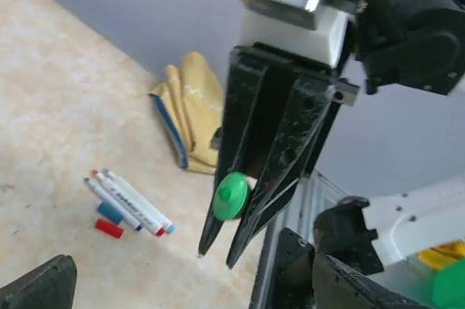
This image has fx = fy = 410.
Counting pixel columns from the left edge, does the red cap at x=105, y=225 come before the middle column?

yes

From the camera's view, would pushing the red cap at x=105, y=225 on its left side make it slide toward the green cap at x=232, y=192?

yes

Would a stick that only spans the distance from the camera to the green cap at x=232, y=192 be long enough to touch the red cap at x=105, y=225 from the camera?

no

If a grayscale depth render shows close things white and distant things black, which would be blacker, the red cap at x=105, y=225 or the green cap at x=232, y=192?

the red cap

